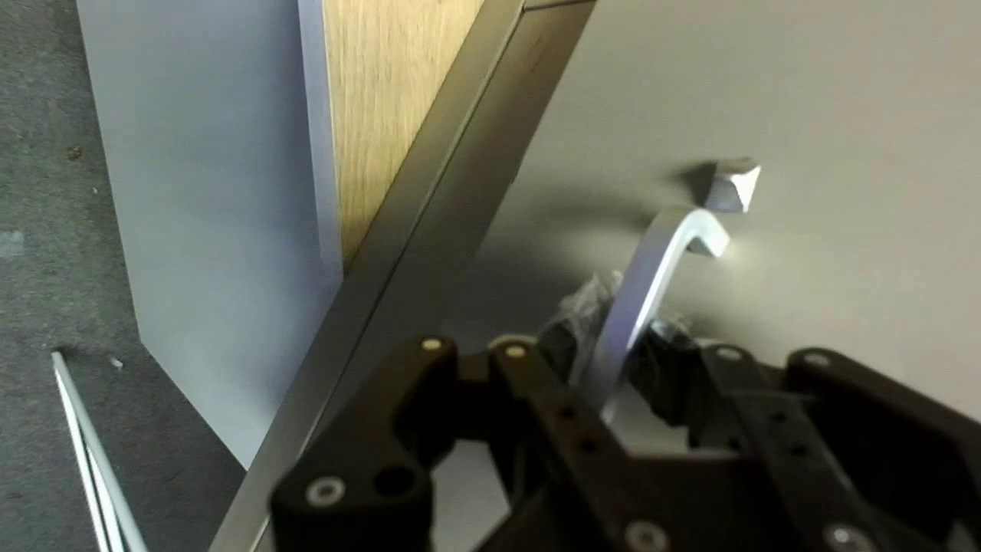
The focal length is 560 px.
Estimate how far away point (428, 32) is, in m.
0.349
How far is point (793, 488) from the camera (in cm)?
7.8
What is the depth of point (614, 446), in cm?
8.9
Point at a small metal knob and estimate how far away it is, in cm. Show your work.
Pixel: (733, 186)
Edges: (724, 213), (741, 159)
Size in the image = sqrt((741 - 724)**2 + (213 - 159)**2) = 57 px
Actual size ~ 2.0 cm
Distance = focal length * actual size / size in the image = 560 * 2.0 / 57 = 19.6 cm
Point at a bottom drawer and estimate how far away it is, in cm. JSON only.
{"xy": [812, 192], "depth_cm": 17.2}
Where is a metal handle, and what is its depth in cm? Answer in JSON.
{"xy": [659, 253], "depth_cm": 14.7}
